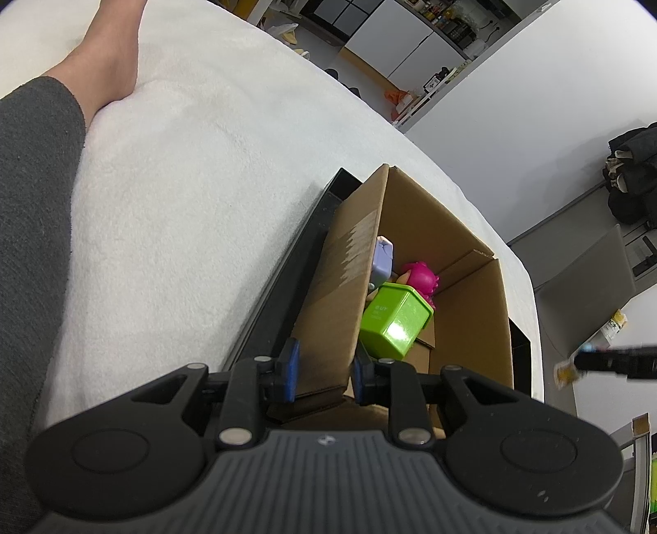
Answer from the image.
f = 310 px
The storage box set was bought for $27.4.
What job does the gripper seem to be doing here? Picking or placing items in a box
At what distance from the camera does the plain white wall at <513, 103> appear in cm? 109.2
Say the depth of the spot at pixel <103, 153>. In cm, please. 19.7
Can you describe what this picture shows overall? A black gripper is held over an open cardboard box with a few colourful items inside, resting on a soft white surface. A person's bare foot and grey-clad leg are at the left. The rest of the room is in the background, with white walls, cabinets and a grey chair.
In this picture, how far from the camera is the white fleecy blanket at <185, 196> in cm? 23.0
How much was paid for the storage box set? The storage box set cost $27.4.
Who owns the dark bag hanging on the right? The photo doesn't show who owns it, so I can't tell.
